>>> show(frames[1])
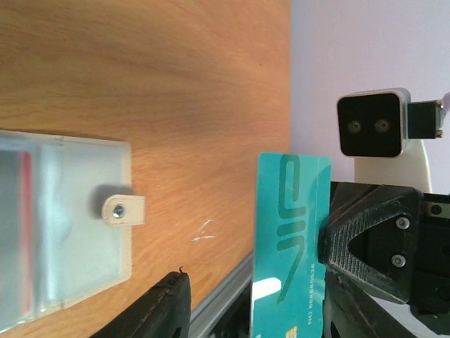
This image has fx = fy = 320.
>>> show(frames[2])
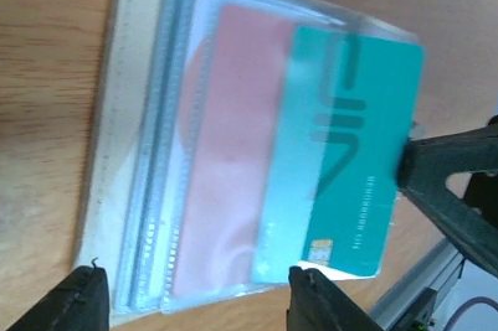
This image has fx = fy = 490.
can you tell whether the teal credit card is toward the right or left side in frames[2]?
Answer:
right
